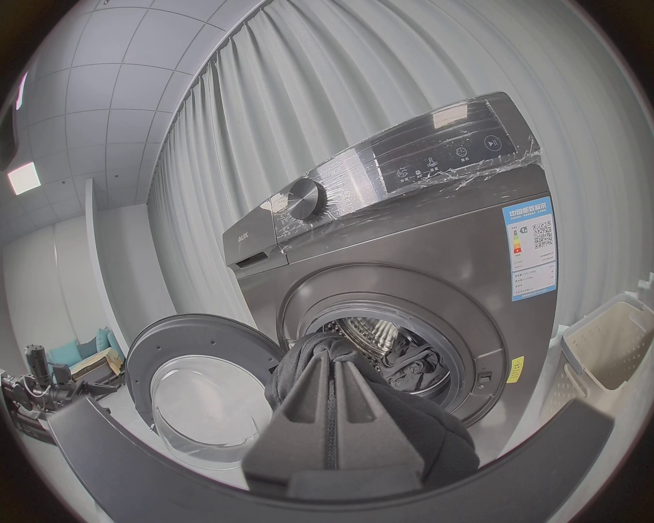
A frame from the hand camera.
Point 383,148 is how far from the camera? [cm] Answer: 18.2 cm
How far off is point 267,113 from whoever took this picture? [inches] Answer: 32.0 in
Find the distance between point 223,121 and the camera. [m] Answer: 1.018 m
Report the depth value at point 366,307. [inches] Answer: 10.1 in
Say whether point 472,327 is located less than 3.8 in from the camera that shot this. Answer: No
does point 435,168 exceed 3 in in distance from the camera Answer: Yes
